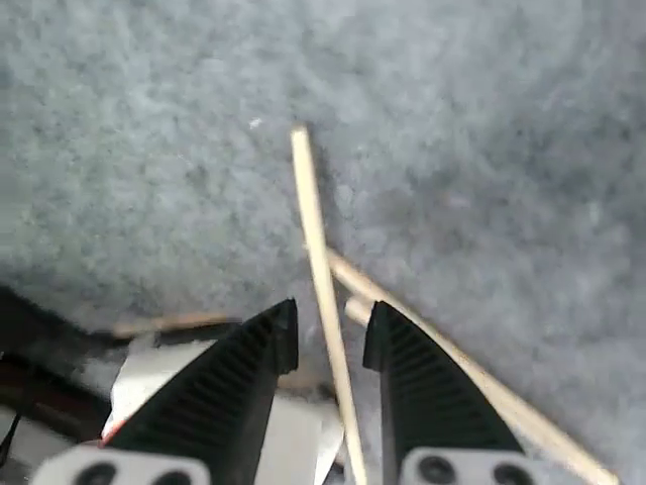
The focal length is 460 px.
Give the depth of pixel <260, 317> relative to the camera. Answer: Approximately 121 millimeters
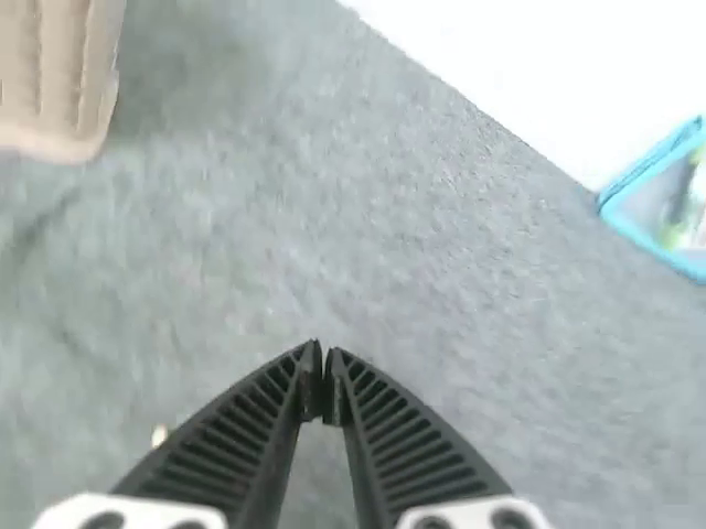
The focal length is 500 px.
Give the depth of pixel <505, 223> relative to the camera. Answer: Approximately 414 millimeters
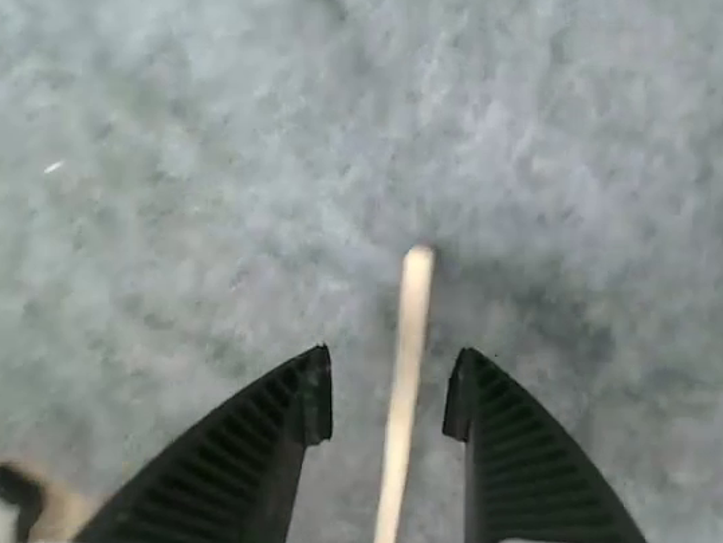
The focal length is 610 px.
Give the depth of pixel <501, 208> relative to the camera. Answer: Approximately 148 millimeters
